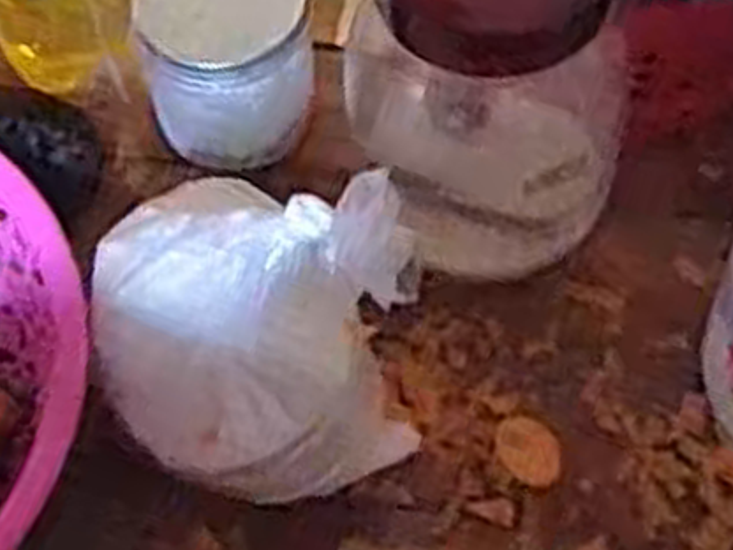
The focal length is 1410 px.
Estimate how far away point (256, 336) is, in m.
0.542
